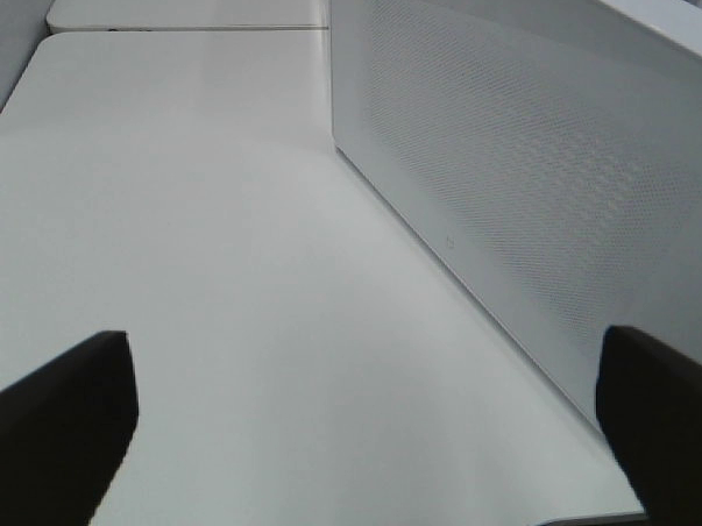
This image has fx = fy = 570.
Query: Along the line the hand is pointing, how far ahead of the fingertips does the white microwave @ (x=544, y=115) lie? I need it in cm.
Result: Approx. 18.7 cm.
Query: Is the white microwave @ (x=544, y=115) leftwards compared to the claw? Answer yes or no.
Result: No.
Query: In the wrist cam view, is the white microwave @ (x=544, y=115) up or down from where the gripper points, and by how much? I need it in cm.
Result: Up by 1.9 cm.
